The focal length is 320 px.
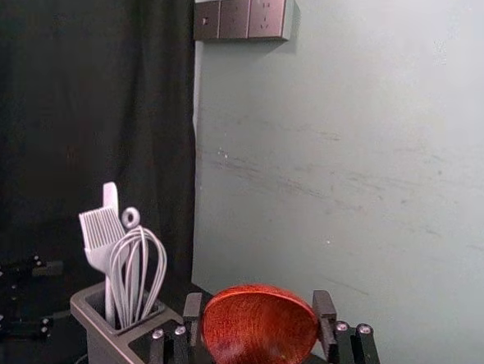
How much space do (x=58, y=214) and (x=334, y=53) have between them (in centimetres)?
75.3

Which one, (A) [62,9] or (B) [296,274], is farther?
(B) [296,274]

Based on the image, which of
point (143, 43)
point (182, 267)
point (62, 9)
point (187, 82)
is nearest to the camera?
point (62, 9)

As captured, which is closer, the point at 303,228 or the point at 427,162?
the point at 427,162

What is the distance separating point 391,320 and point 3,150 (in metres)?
0.914

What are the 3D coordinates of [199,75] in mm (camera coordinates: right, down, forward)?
(-116, -294, 889)

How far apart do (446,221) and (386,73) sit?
30.2 centimetres

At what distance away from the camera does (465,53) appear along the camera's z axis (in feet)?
1.786

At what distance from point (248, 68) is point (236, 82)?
1.95 inches

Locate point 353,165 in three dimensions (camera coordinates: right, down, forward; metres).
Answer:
(0.236, -0.035, 0.690)

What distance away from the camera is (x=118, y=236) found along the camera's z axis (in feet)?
0.925

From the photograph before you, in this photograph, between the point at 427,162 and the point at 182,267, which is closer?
the point at 427,162

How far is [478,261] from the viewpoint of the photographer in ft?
1.924

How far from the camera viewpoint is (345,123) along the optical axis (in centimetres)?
68.3

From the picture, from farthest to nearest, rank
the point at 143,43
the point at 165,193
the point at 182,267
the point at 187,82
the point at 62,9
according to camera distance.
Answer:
the point at 182,267
the point at 165,193
the point at 187,82
the point at 143,43
the point at 62,9

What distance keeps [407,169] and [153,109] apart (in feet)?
2.054

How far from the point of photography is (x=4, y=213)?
714 mm

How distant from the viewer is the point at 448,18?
548mm

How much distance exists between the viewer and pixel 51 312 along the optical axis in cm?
50.2

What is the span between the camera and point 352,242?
0.721 meters

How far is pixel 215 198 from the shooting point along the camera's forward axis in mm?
940

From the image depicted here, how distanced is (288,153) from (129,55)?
18.04 inches

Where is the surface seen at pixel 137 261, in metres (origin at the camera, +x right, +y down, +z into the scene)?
(-0.097, 0.074, 0.297)
